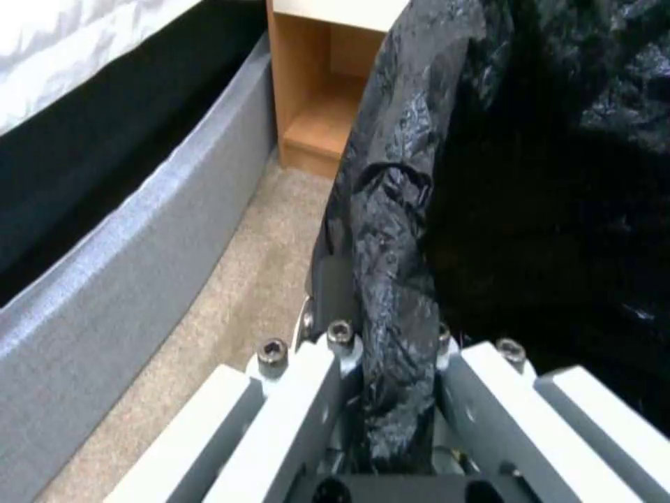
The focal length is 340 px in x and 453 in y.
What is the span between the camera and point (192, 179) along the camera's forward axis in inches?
21.36

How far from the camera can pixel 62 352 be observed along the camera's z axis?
0.407 m

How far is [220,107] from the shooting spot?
0.625m

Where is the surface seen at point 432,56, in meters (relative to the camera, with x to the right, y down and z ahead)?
(0.036, -0.052, 0.123)

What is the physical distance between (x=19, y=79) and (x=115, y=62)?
0.119 m

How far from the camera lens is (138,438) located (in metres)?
0.478

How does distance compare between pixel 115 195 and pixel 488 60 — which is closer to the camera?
pixel 488 60

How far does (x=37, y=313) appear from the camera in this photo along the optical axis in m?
0.380

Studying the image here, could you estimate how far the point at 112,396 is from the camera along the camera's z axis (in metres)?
0.489

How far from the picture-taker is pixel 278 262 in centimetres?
66.2

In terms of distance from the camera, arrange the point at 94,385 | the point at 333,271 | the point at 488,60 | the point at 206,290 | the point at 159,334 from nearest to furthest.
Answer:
1. the point at 333,271
2. the point at 488,60
3. the point at 94,385
4. the point at 159,334
5. the point at 206,290

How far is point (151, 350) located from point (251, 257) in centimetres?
21.3

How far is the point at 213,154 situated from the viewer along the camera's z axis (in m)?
0.583

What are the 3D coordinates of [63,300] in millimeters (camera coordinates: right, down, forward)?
(-315, 45, 393)

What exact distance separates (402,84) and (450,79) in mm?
18

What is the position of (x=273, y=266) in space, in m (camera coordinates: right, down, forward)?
(-0.115, 0.026, 0.655)

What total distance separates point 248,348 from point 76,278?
9.76 inches

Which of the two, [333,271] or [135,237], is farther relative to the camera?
[135,237]

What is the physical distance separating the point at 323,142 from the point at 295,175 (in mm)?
91

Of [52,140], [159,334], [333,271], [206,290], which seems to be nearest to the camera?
[333,271]

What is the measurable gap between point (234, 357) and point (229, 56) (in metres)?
0.423

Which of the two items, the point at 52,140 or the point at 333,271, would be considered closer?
the point at 333,271

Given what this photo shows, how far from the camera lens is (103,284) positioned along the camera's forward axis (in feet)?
1.421
